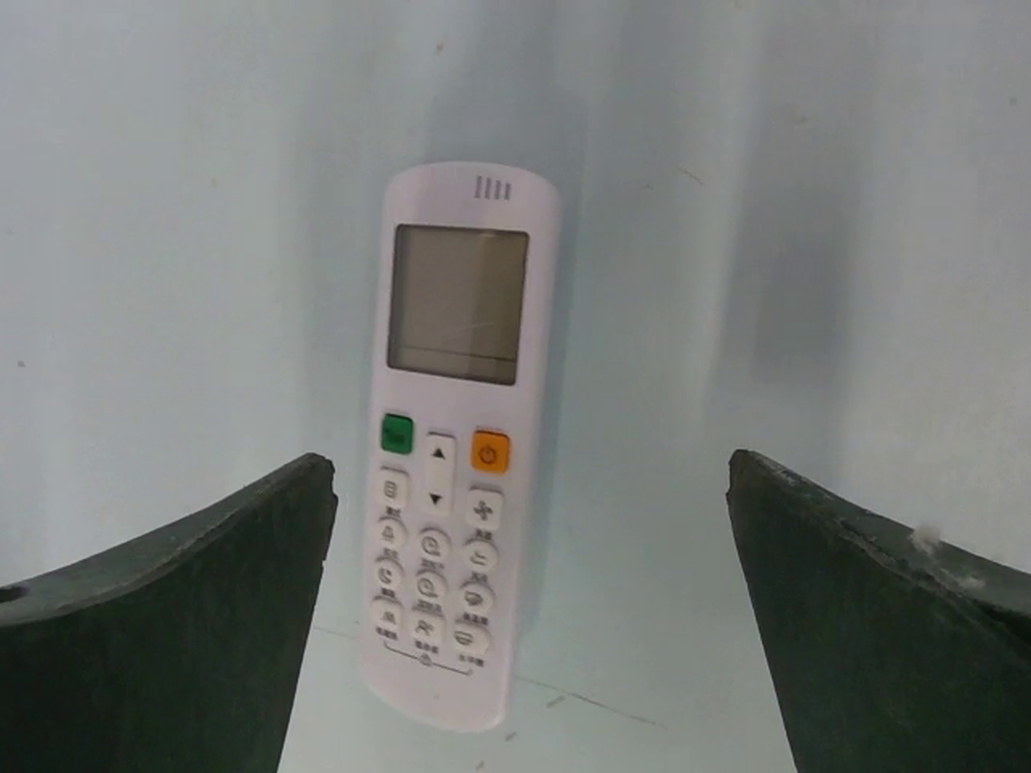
Physically, the white remote control @ x=472, y=213 is about 14 cm in length.
